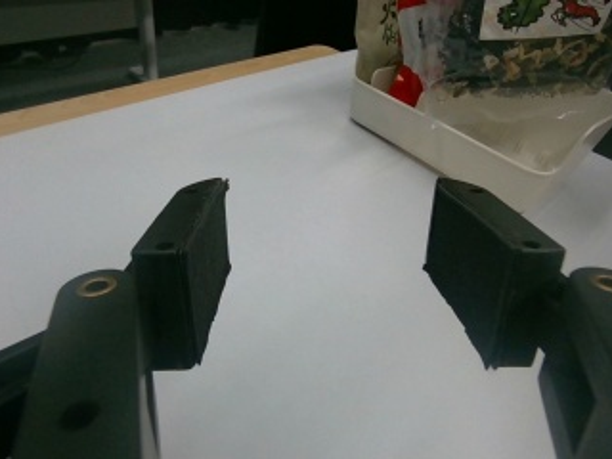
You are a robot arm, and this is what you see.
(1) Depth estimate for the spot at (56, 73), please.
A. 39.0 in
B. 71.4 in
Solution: B. 71.4 in
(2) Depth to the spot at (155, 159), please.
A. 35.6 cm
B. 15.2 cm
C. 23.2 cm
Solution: A. 35.6 cm
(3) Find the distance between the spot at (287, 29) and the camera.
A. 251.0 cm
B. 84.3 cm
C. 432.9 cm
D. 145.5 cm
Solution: D. 145.5 cm
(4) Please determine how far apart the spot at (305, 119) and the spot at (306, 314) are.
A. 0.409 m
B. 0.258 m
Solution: B. 0.258 m
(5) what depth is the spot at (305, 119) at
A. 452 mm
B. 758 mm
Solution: A. 452 mm
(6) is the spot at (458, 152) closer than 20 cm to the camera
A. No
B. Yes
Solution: A. No
